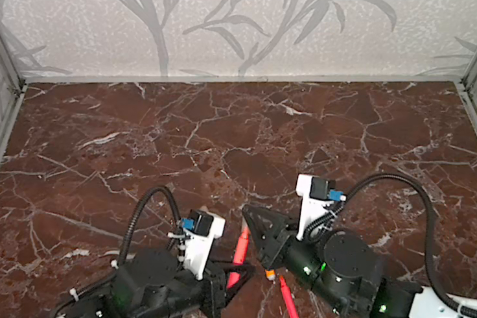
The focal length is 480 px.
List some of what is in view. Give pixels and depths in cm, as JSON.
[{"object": "aluminium cage frame", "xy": [12, 71], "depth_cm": 122.6}]
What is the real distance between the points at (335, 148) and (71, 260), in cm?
61.8
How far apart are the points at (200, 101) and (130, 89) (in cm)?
18.7
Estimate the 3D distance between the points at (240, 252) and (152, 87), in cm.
60.7
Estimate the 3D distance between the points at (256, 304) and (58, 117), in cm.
64.7
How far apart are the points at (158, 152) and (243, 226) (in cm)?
41.5
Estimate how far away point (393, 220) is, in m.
0.985
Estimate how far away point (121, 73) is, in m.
1.265
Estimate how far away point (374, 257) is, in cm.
57.2
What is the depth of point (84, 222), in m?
0.982
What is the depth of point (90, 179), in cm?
105.3
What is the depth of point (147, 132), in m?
1.132
